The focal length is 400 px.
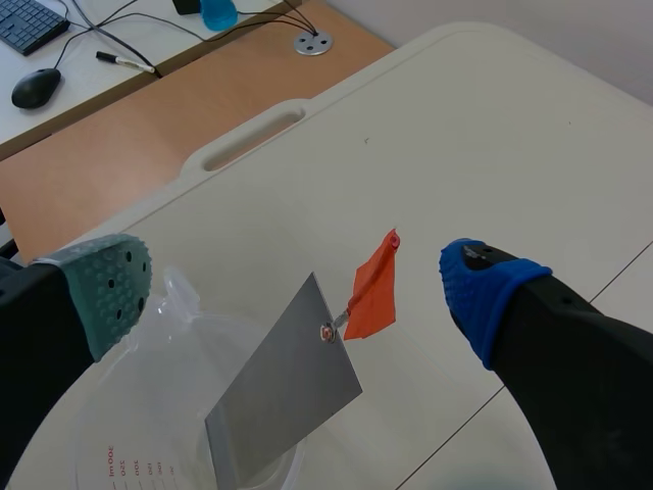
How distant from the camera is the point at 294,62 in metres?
0.723

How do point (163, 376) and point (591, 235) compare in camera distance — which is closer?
point (163, 376)

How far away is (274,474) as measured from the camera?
0.727 feet

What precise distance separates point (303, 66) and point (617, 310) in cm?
63.2

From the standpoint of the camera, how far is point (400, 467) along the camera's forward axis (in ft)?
0.723

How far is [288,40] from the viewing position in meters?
0.757

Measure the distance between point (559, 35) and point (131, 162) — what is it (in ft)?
2.076

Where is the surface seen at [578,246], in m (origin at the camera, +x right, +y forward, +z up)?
(0.172, 0.278, -0.003)

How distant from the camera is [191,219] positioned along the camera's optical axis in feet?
1.015

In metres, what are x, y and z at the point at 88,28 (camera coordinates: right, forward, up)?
(-0.496, 0.800, 0.435)

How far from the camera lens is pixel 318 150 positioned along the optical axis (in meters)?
0.335

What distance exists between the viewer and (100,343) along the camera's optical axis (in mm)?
98

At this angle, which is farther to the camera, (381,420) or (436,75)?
(436,75)

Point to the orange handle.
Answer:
(369, 296)

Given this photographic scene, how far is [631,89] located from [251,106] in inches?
21.03

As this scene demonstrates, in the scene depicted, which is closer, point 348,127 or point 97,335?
point 97,335

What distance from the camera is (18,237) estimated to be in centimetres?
57.4

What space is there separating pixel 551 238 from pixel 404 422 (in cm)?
16.5
